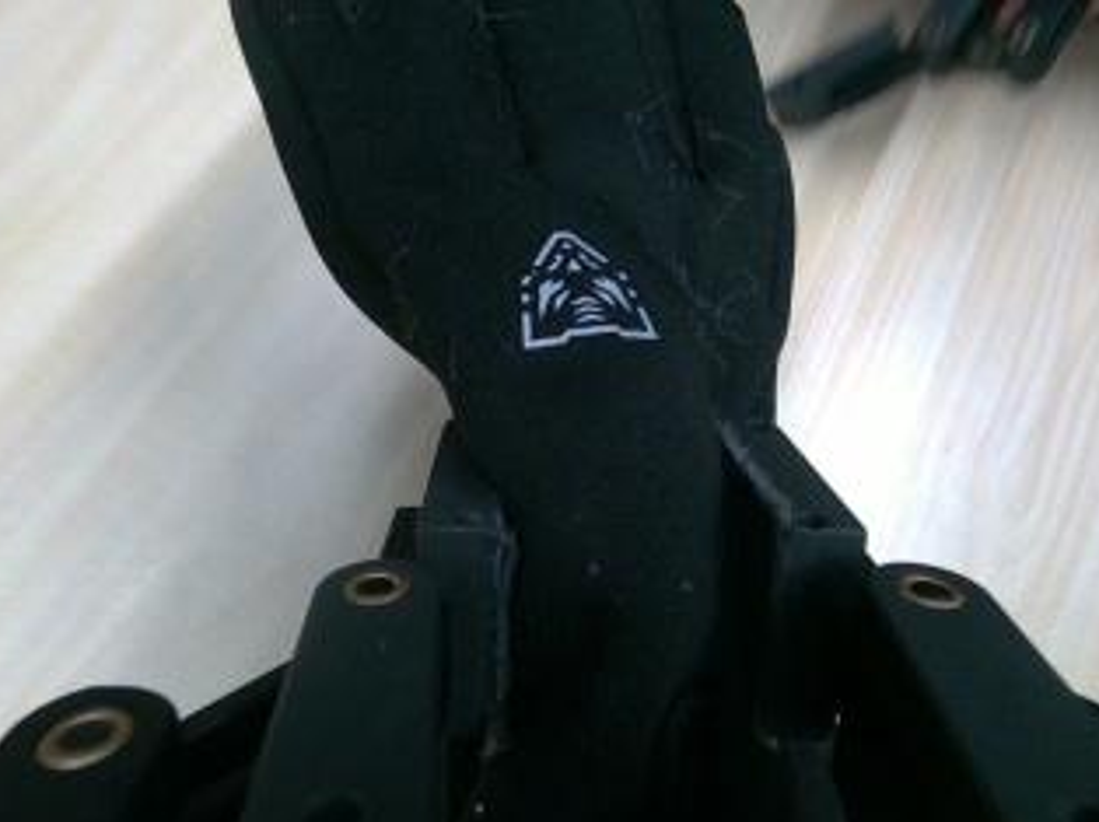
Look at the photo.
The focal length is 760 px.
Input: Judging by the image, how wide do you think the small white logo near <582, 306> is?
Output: 1.2 cm
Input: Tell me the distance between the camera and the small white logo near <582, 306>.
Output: 8.7 cm
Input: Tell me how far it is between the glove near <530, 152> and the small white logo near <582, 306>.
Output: 2.3 cm
